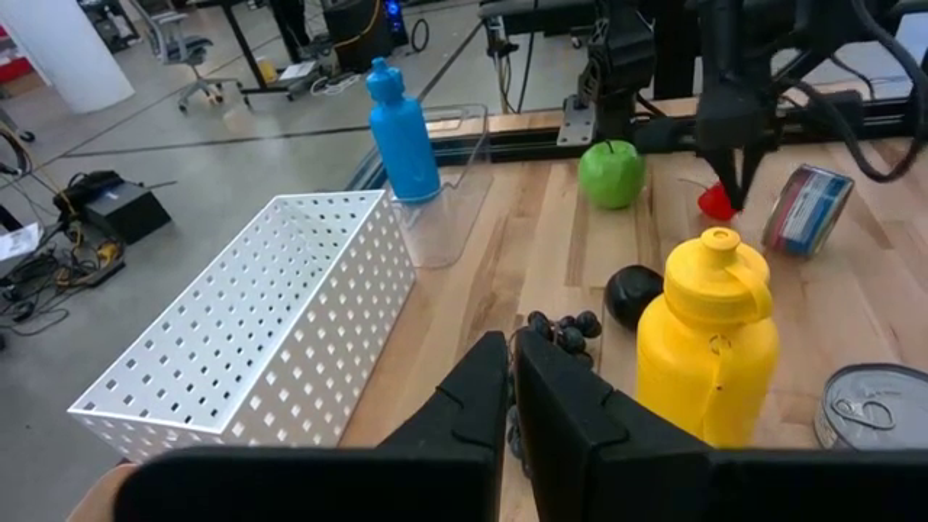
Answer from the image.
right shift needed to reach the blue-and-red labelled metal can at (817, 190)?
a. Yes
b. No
a

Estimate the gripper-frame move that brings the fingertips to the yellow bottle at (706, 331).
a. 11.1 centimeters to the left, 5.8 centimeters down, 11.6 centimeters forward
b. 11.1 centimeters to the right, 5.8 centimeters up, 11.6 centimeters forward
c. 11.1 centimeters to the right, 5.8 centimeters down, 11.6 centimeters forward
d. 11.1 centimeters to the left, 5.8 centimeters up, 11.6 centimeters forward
c

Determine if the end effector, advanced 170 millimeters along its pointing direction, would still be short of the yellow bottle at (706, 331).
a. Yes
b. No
b

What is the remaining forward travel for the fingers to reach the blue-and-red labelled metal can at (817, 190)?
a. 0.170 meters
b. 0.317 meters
b

